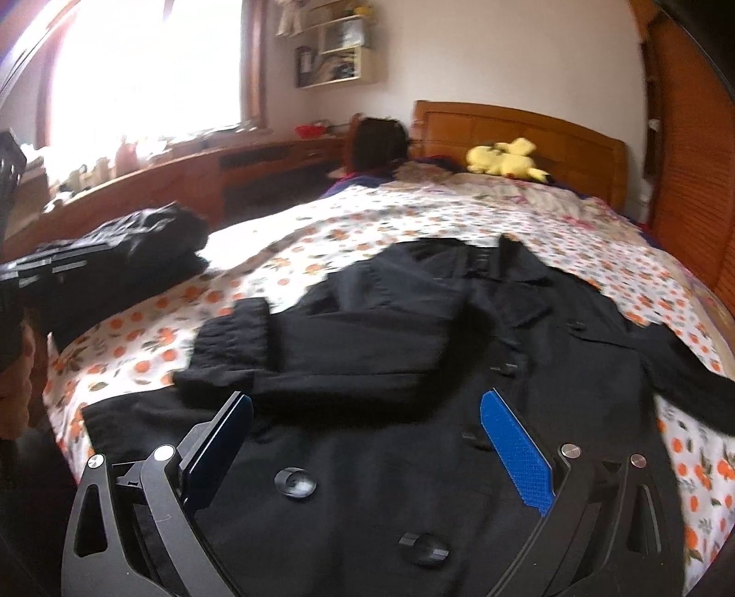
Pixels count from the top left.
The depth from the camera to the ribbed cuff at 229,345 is 24.7 centimeters.
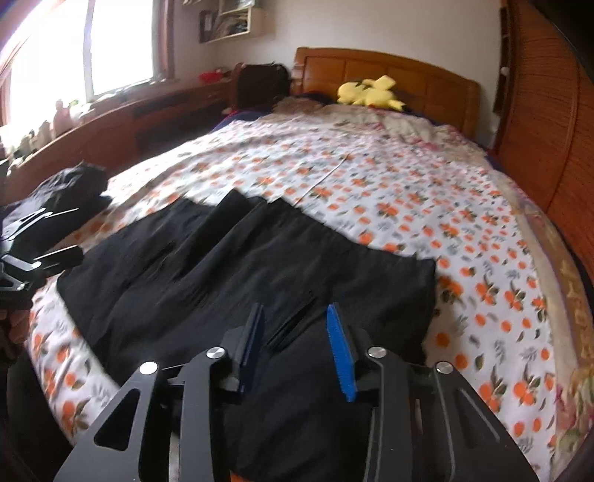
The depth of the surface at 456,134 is 104.3 centimeters.
